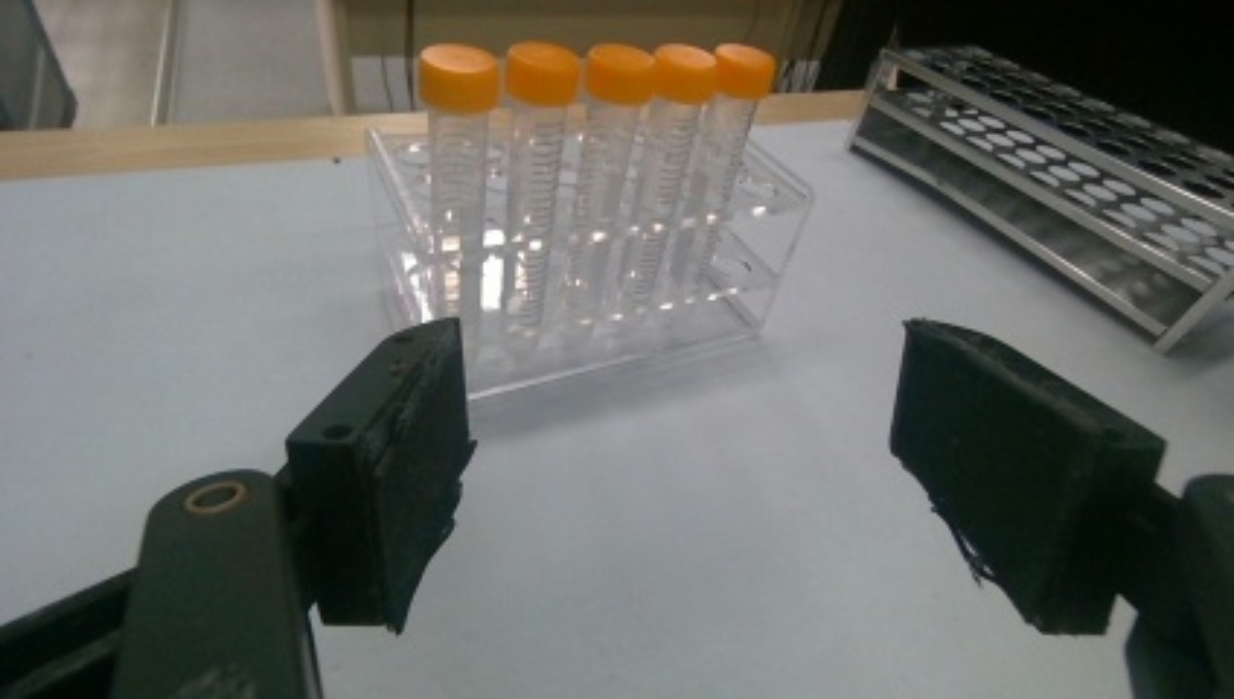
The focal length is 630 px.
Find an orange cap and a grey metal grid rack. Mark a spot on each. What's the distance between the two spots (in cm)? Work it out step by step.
Orange cap: at (461, 80), depth ≈ 16.0 cm
Grey metal grid rack: at (1098, 187), depth ≈ 36.2 cm
Difference in the image plane ≈ 31.9 cm
Depth difference = 36.2 - 16.0 = 20.2 cm
Total distance = √(difference in the image plane² + depth difference²) = √(31.9² + 20.2²) = 37.8 cm
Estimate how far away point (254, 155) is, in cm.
38.4
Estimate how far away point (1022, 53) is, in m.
1.138
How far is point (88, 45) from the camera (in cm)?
198.4
